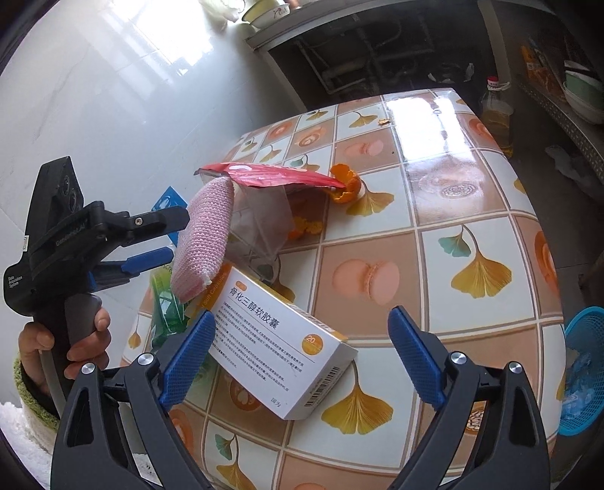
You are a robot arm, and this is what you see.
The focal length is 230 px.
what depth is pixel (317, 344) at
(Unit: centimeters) Somewhere near 14.5 centimeters.
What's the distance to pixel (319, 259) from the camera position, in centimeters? Around 23.2 centimeters.
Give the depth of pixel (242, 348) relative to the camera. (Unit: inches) Somewhere near 6.3 inches.
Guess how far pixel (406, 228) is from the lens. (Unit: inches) Roughly 7.8 inches from the viewpoint.
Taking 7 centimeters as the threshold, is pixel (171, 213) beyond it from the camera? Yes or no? yes
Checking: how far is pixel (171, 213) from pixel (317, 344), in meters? 0.135 meters or so.
